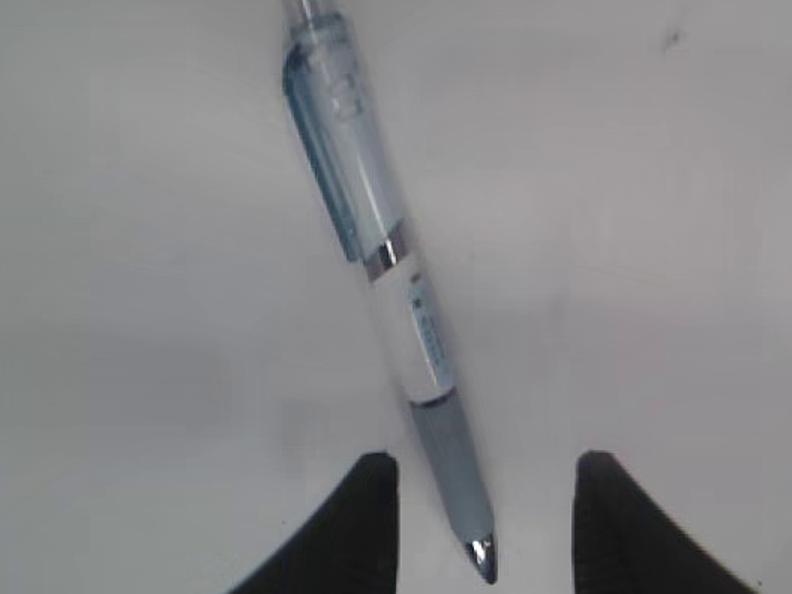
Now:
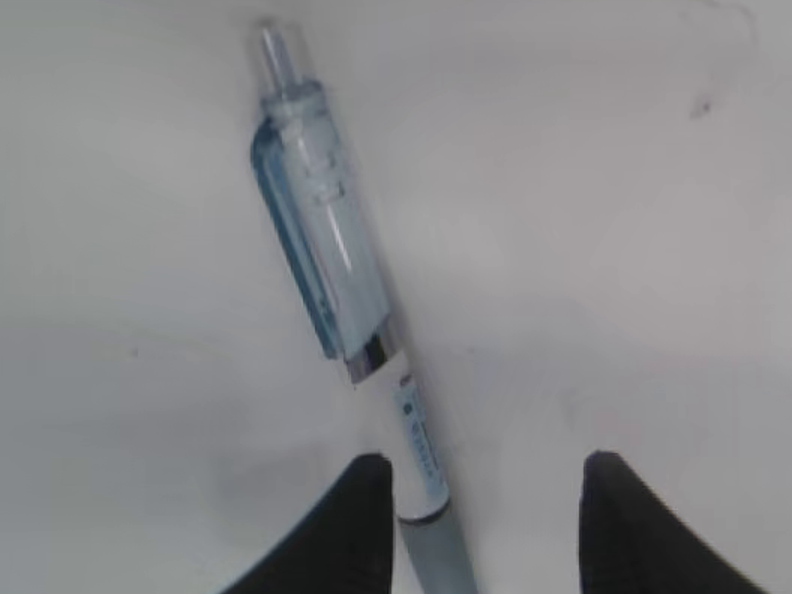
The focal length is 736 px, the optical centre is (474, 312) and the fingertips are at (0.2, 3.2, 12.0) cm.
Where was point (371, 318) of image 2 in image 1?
[386, 224]
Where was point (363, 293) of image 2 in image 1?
[379, 201]
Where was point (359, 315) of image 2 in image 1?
[375, 221]
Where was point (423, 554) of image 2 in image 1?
[431, 435]
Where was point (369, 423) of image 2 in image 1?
[385, 318]
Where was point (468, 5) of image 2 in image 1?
out of view
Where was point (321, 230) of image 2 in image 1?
[342, 145]
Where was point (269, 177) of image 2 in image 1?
[298, 100]
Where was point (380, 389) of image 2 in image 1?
[393, 285]
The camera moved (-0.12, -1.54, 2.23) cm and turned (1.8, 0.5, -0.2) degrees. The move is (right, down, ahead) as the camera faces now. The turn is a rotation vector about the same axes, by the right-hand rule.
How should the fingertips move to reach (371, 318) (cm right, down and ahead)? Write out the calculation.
Match in image 1: (386, 224)
Lens distortion: small
Without the rotation = (386, 224) rotated by (-1.8, -0.5, 0.2) degrees = (380, 247)
Shift in y = 247 − 318 = -71 px
Pixels from centre = 247 − 312 = -65 px
Depth = (focal length × move down − pixels from centre × move ahead) / shift = (736 × (-1.54) − (-65) × 2.23) / (-71) = (-1133.44 − (-144.95)) / (-71) = -988.49 / (-71) = 13.9 cm
Right of the camera = (x − centre x) × depth / focal length = (371 − 474) × 13.9 / 736 = -1.9 cm
Down from the camera = (y − centre y) × depth / focal length = (318 − 312) × 13.9 / 736 = 0.1 cm
Offset = (right, down, depth) − fingertips = (-1.9, 0.1, 13.9) − (0.2, 3.2, 12.0) = (-2.1, -3.1, 1.9) cm
Would the fingertips close on that exact spot? no
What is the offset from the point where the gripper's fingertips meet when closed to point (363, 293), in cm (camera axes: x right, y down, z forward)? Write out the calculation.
Match in image 1: (379, 201)
Lens distortion: small
Without the rotation = (379, 201) rotated by (-1.8, -0.5, 0.2) degrees = (373, 224)
Shift in y = 224 − 293 = -69 px
Pixels from centre = 224 − 312 = -88 px
Depth = (focal length × move down − pixels from centre × move ahead) / shift = (736 × (-1.54) − (-88) × 2.23) / (-69) = (-1133.44 − (-196.24)) / (-69) = -937.2 / (-69) = 13.6 cm
Right of the camera = (x − centre x) × depth / focal length = (363 − 474) × 13.6 / 736 = -2.1 cm
Down from the camera = (y − centre y) × depth / focal length = (293 − 312) × 13.6 / 736 = -0.4 cm
Offset = (right, down, depth) − fingertips = (-2.1, -0.4, 13.6) − (0.2, 3.2, 12.0) = (-2.3, -3.6, 1.6) cm
Would the fingertips close on that exact spot? no
